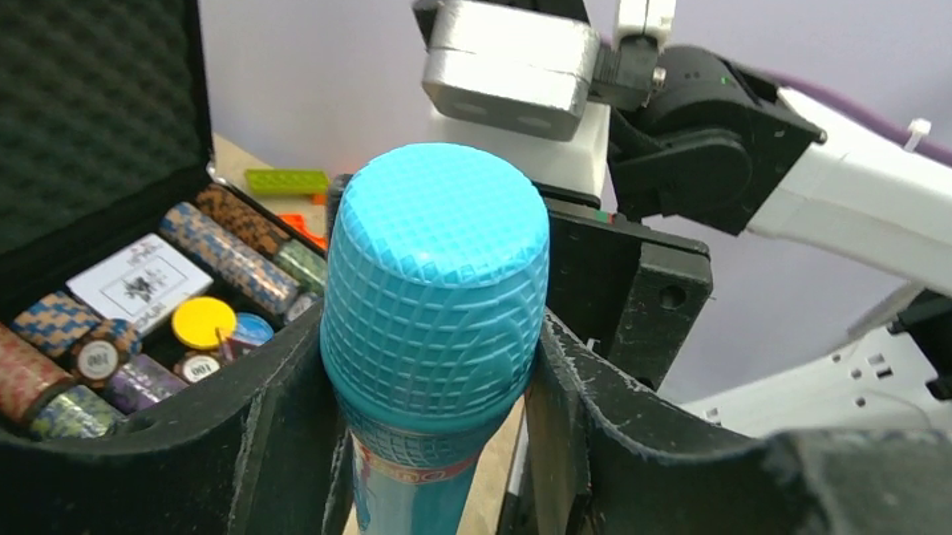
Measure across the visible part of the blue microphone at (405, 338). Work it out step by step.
Physical span ≈ 3.9 cm
Opposite edges: (322, 329), (533, 353)
Span in the image = √((533 − 322)² + (353 − 329)²) = 212 px
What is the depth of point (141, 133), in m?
0.511
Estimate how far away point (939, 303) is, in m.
0.337
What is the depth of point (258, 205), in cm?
58.4
